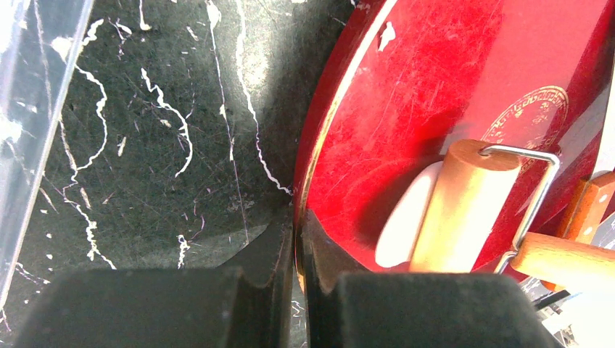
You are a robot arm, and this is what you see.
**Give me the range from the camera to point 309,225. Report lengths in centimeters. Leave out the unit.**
11.4

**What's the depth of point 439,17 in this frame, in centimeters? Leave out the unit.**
11.6

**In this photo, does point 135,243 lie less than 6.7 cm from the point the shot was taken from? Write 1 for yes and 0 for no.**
0

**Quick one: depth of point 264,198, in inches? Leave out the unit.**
5.5

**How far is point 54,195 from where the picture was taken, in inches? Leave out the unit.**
4.1

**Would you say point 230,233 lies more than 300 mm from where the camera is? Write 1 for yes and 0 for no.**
0

